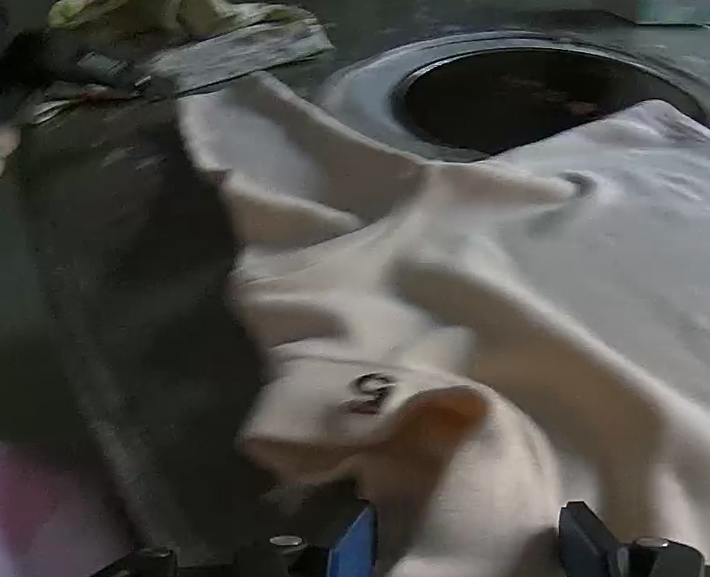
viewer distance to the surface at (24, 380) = 269 millimetres
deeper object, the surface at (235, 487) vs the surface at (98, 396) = the surface at (98, 396)
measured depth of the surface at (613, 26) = 556 millimetres
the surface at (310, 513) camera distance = 184 millimetres
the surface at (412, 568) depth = 144 millimetres
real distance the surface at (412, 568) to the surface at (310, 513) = 50 millimetres
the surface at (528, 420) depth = 190 millimetres
